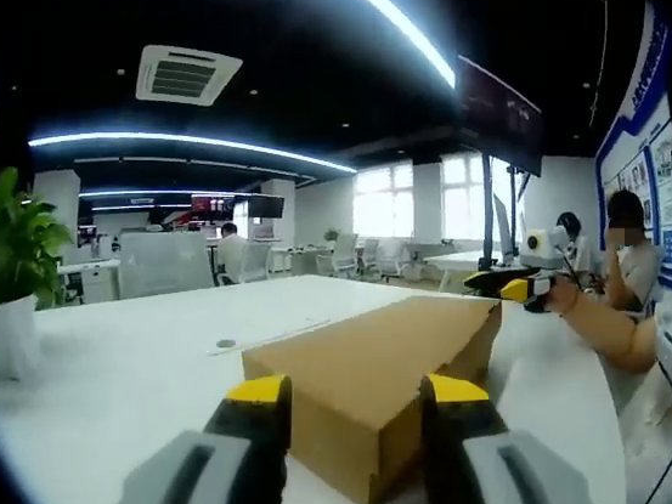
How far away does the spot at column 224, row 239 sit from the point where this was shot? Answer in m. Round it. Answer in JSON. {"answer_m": 2.6}
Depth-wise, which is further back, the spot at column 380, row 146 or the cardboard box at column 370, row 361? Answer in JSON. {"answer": "spot at column 380, row 146"}
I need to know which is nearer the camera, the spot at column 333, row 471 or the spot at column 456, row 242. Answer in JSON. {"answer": "spot at column 333, row 471"}
